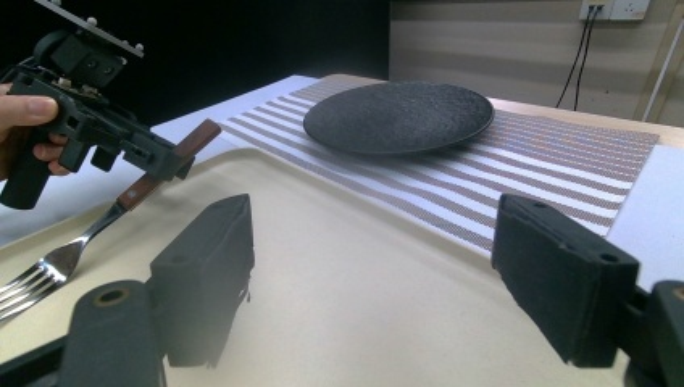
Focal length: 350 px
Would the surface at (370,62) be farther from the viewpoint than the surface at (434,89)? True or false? True
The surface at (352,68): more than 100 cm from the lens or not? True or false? True
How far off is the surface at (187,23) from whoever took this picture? 77.3 cm
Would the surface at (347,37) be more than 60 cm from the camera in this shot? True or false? True
